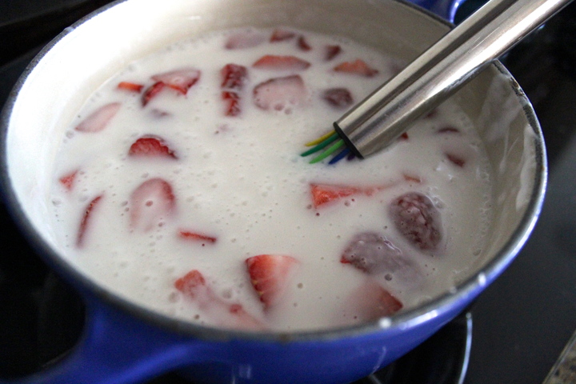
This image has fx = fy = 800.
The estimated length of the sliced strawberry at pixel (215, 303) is 4.0 centimetres.
